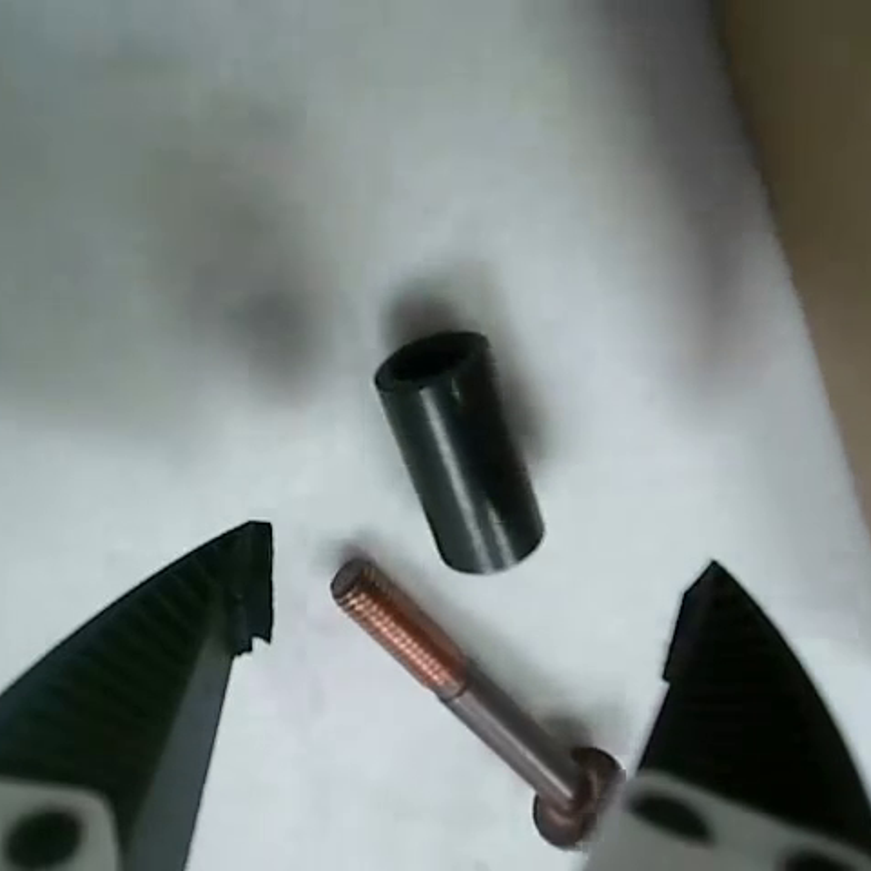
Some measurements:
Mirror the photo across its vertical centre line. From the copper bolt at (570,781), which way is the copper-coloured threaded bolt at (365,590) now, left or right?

right

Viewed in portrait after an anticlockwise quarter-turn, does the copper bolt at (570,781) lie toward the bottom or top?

top

